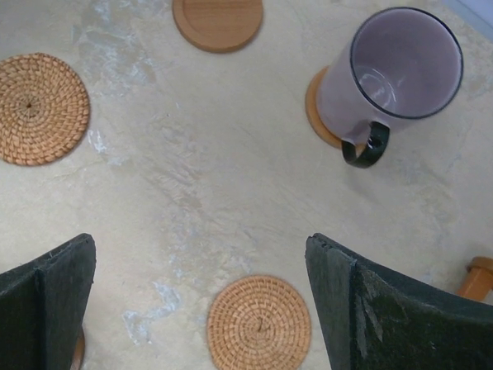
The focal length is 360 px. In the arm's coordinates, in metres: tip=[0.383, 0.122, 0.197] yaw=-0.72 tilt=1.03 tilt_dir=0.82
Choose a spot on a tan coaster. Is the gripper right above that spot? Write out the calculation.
Tan coaster: pixel (30, 105)
Spot straight below the gripper: (190, 247)
Gap right in the image: about -0.150 m
Gap up in the image: about 0.130 m
Image right, in the arm's axes = (cos(yaw), sin(yaw)) = (cos(-0.72), sin(-0.72)) = (0.752, -0.659)
Image up, in the arm's axes = (-sin(yaw), cos(yaw)) = (0.659, 0.752)
Move = gap right * image right + gap up * image up = -0.150 * (0.752, -0.659) + 0.130 * (0.659, 0.752) = (-0.027, 0.197) m
Goal = tip + move = (0.383, 0.122) + (-0.027, 0.197) = (0.356, 0.319) m
Length of the move = sqrt((-0.027)^2 + 0.197^2) = 0.199 m
Lined up (within 0.02 m)? 0.199 >= 0.02, so no
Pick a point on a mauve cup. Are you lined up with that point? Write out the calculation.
Mauve cup: pixel (388, 84)
Spot straight below the gripper: (190, 247)
Gap right in the image: about 0.189 m
Gap up in the image: about 0.156 m
Image right, in the arm's axes = (cos(yaw), sin(yaw)) = (cos(-0.72), sin(-0.72)) = (0.752, -0.659)
Image up, in the arm's axes = (-sin(yaw), cos(yaw)) = (0.659, 0.752)
Move = gap right * image right + gap up * image up = 0.189 * (0.752, -0.659) + 0.156 * (0.659, 0.752) = (0.245, -0.007) m
Goal = tip + move = (0.383, 0.122) + (0.245, -0.007) = (0.628, 0.115) m
Length of the move = sqrt(0.245^2 + (-0.007)^2) = 0.245 m
Lined up (within 0.02 m)? 0.245 >= 0.02, so no
